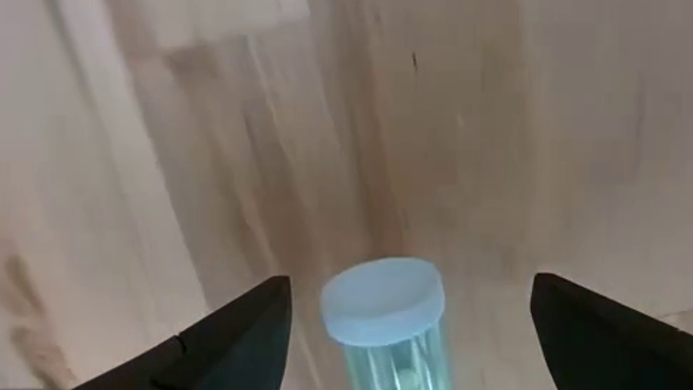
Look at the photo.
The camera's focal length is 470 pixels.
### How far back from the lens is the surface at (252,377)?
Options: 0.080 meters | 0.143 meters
0.080 meters

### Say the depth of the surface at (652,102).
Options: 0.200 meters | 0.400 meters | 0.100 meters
0.100 meters

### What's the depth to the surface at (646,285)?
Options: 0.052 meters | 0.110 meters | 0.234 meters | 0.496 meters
0.110 meters

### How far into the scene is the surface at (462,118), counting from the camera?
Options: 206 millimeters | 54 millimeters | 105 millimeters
105 millimeters

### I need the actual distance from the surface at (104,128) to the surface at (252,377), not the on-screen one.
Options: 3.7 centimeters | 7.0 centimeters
7.0 centimeters

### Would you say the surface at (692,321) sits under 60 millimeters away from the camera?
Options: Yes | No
No

